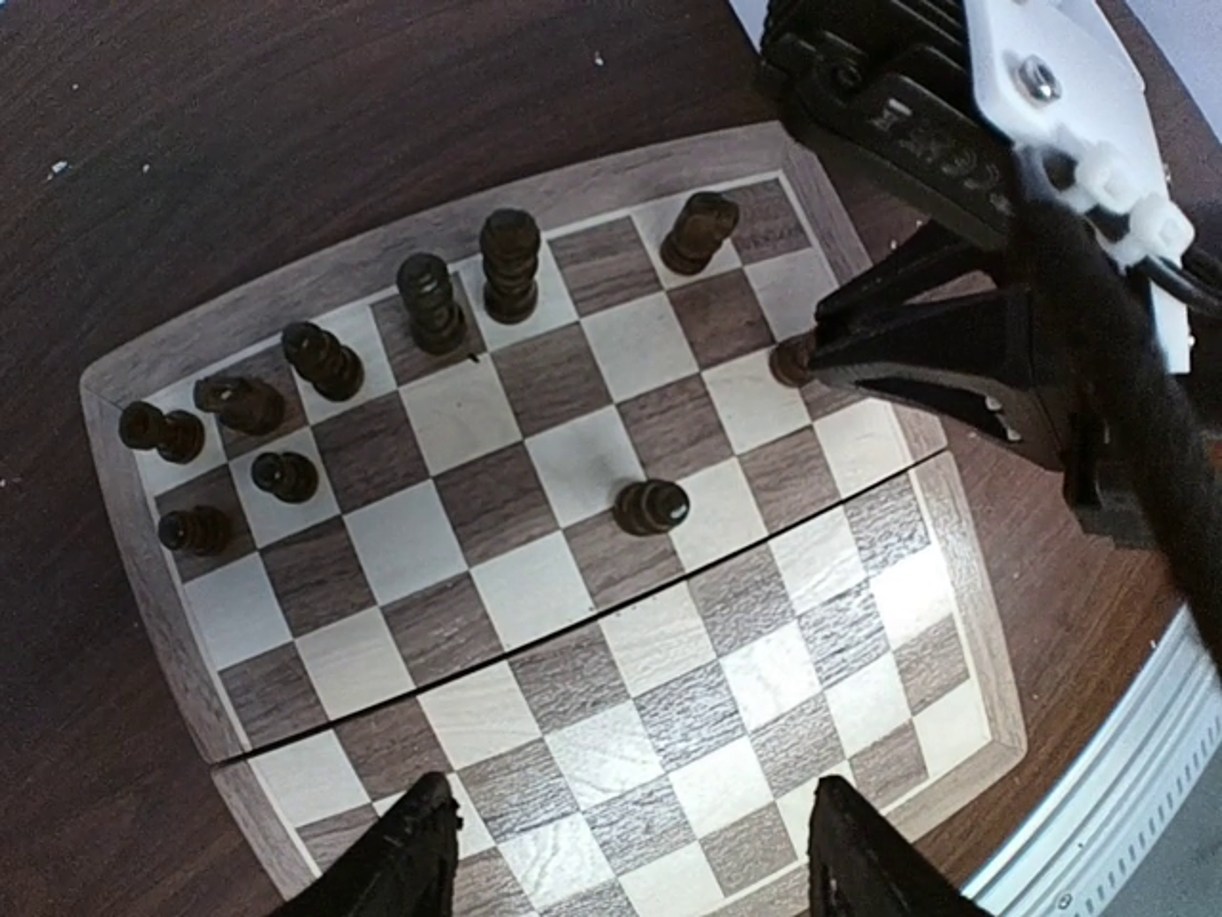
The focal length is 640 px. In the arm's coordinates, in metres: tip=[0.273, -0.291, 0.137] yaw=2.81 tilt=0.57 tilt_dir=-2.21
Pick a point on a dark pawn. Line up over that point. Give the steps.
Dark pawn: at (176, 434)
Where the gripper would land: (574, 684)
Error right in the picture ≈ -0.125 m
Error up in the picture ≈ 0.072 m
Picture right, in the arm's axes = (cos(yaw), sin(yaw)) = (cos(2.81), sin(2.81)) = (-0.946, 0.326)
Picture up, in the arm's axes = (-sin(yaw), cos(yaw)) = (-0.326, -0.946)
Move = error right × picture right + error up × picture up = -0.125 × (-0.946, 0.326) + 0.072 × (-0.326, -0.946) = (0.095, -0.109) m
New position = tip + move = (0.273, -0.291) + (0.095, -0.109) = (0.368, -0.400) m
Length of the move = √(0.095² + (-0.109)²) = 0.145 m
Lined up before the move (within 0.02 m)? 0.145 ≥ 0.02, so no
